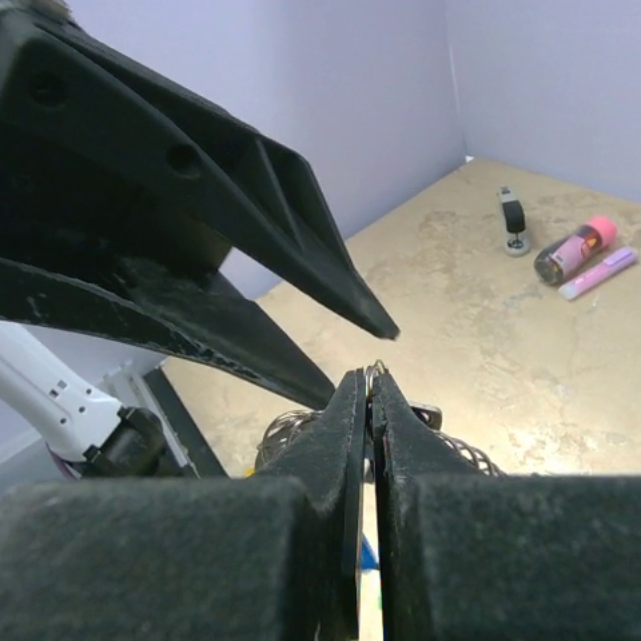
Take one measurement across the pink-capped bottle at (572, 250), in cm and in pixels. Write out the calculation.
Physical size ≈ 13.2 cm
Edges: (539, 276), (612, 221)
Size in the image = sqrt((612 - 539)^2 + (276 - 221)^2) = 91 px
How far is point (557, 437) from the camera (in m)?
0.550
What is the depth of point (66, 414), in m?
0.476
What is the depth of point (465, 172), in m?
1.004
